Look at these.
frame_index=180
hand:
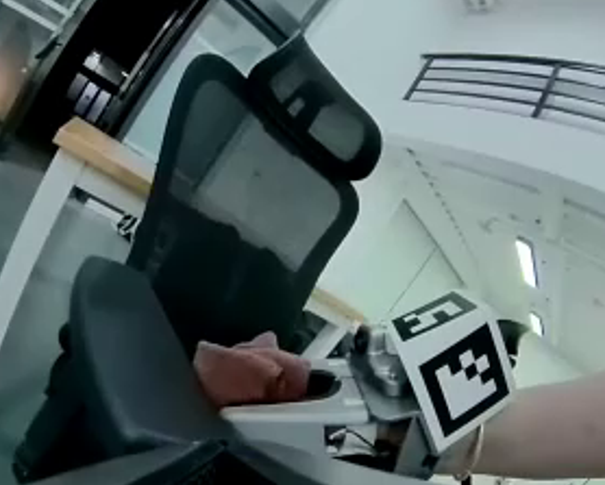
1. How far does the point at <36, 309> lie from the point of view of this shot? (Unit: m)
0.98 m
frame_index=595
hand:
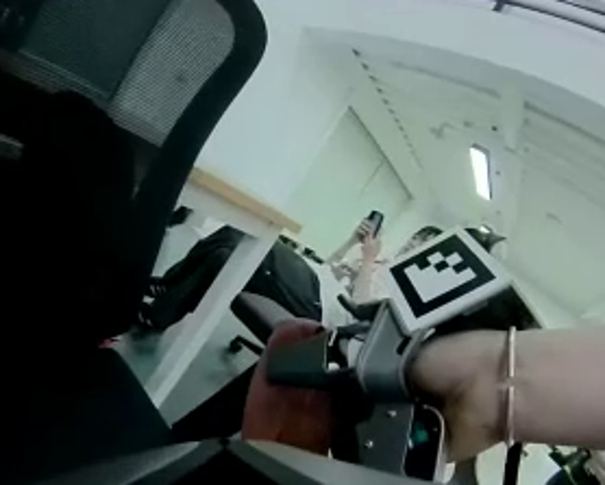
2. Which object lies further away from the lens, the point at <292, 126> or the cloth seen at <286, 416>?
The point at <292, 126>
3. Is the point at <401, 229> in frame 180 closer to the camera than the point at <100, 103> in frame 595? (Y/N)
N
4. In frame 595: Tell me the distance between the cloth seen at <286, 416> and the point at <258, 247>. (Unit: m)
0.51 m
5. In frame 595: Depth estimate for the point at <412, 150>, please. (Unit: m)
4.98 m
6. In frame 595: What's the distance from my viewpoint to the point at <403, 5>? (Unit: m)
2.45 m
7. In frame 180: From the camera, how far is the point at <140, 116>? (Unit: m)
2.59 m
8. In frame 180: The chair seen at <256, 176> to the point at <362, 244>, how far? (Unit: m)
3.65 m
